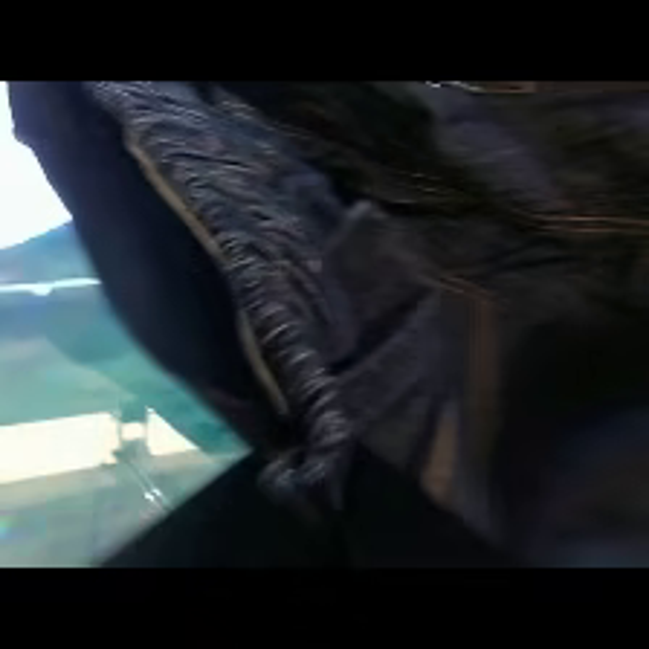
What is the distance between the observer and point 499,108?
0.996 feet

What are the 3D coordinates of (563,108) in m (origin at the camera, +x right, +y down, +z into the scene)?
(0.120, -0.104, 0.319)

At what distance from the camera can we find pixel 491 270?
1.087ft

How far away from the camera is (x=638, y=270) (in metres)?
0.35

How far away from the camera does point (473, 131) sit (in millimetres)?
298

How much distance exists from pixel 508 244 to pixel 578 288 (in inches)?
1.92

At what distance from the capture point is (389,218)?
302mm

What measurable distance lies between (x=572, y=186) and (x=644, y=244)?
0.05m

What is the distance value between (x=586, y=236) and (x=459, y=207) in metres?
0.08

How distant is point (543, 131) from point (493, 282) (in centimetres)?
7.2

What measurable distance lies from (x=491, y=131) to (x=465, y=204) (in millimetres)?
33

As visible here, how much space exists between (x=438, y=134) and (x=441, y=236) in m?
0.05

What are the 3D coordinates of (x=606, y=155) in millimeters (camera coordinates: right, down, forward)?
(145, -86, 331)

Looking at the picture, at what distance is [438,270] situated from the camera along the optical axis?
31.9cm

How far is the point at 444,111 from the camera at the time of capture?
287 mm

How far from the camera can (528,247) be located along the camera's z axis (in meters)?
0.34

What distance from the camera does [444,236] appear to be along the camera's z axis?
0.32 m

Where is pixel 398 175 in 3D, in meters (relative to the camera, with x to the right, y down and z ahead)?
(0.041, -0.069, 0.297)
